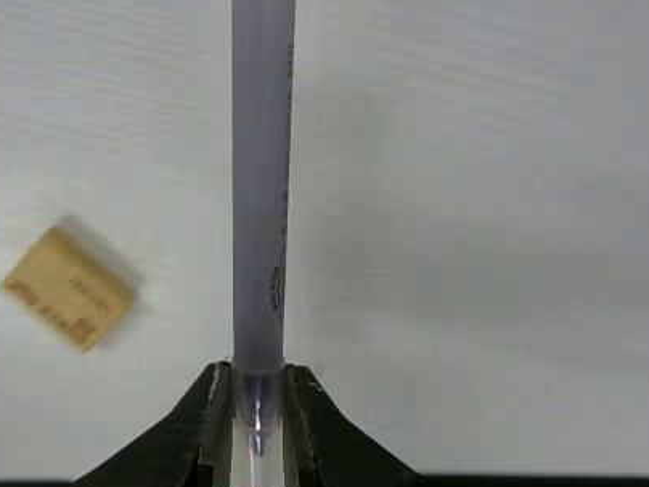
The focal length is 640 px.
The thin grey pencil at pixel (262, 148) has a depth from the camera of 0.123 metres.
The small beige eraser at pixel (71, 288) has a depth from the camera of 0.172 metres.
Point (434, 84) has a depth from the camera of 0.179 metres.
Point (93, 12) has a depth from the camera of 0.163 metres.
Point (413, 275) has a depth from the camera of 0.194 metres.
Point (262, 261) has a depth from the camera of 0.131 metres.
